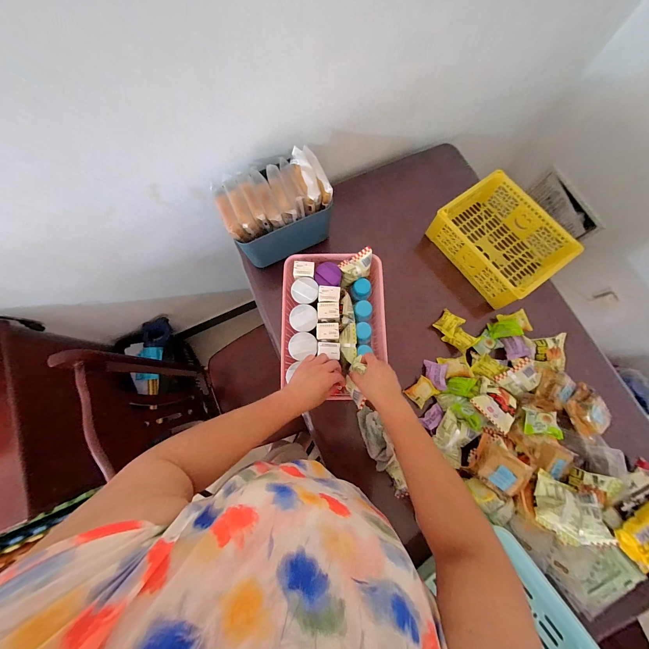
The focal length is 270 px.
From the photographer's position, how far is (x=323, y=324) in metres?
0.616

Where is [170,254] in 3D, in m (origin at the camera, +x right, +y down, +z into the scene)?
(-0.605, -0.278, 1.076)

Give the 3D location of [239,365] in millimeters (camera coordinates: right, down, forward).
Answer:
(-325, 157, 1049)

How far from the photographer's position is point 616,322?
1087 millimetres

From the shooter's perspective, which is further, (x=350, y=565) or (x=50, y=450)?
(x=50, y=450)

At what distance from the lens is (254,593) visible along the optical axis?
210 millimetres

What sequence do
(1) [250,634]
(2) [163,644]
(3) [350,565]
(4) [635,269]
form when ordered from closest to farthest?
(2) [163,644], (1) [250,634], (3) [350,565], (4) [635,269]

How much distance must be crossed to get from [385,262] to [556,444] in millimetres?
586

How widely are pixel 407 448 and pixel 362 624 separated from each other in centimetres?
23.1

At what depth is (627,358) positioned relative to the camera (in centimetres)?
109.1

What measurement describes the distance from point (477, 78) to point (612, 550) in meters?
1.263

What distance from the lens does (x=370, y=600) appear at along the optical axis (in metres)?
0.239

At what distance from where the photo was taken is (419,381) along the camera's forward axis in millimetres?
677

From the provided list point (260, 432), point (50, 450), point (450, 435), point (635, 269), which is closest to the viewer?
point (260, 432)

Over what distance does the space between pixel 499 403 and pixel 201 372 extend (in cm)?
95.7

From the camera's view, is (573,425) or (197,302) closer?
(573,425)

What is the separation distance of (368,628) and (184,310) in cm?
133.7

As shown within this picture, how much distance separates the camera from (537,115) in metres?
1.082

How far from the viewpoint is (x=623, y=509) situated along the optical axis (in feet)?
1.912

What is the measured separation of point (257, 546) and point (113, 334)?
3.992ft

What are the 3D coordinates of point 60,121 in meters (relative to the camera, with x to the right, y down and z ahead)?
(-0.591, -0.454, 0.611)

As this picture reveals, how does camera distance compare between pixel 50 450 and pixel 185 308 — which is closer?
pixel 50 450

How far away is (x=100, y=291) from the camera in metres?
1.018
